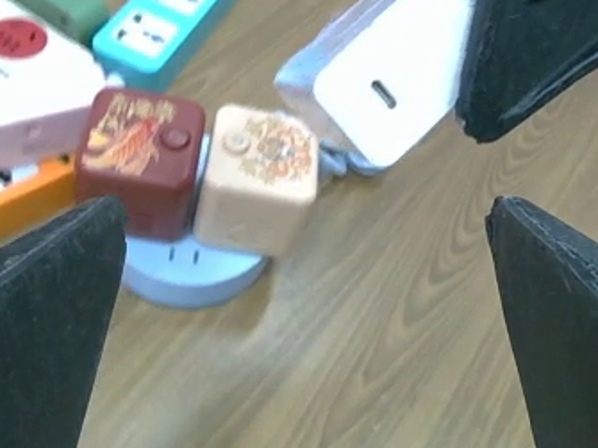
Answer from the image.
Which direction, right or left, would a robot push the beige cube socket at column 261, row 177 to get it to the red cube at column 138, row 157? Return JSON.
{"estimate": "left"}
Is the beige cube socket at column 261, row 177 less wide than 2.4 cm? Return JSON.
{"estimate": false}
